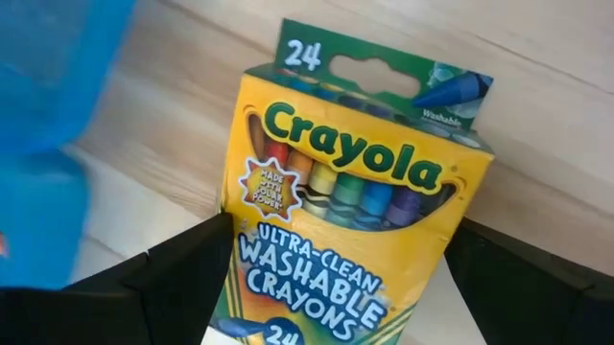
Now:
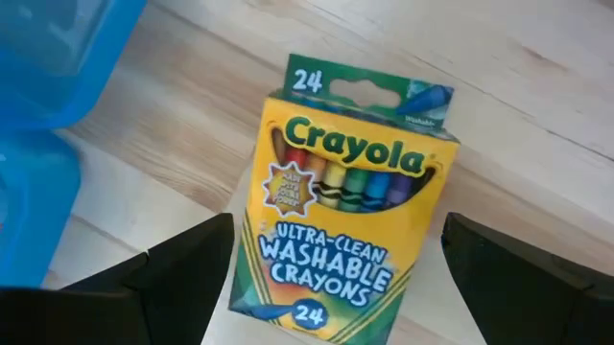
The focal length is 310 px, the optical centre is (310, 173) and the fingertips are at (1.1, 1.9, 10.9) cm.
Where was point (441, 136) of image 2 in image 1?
[468, 142]
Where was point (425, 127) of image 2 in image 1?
[448, 127]
